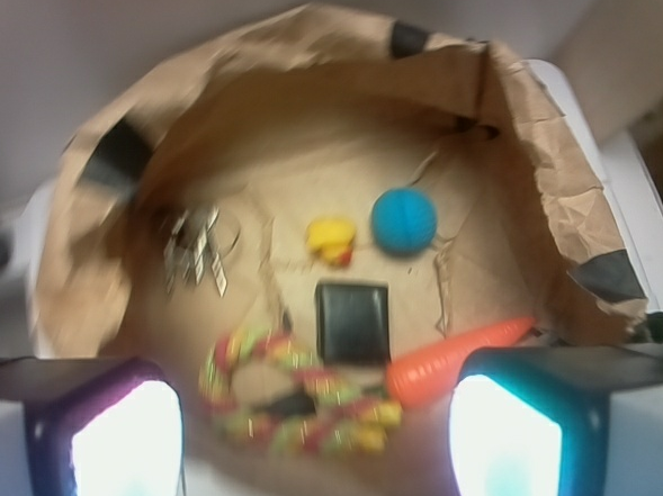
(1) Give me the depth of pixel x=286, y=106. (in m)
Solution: 0.248 metres
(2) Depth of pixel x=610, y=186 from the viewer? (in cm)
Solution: 26.4 centimetres
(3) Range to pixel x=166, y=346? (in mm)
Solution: 241 millimetres
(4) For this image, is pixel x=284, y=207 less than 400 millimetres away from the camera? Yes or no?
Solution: Yes
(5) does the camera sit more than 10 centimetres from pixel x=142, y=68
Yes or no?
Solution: Yes
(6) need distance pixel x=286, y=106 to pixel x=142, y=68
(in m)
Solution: 0.092 metres
